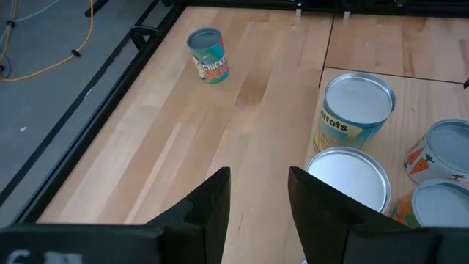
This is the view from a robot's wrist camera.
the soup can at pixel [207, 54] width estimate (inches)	2.3
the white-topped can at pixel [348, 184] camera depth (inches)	7.9
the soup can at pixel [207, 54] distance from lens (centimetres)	42.3
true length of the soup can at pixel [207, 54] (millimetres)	106
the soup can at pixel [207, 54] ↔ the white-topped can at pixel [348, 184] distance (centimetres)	32.5
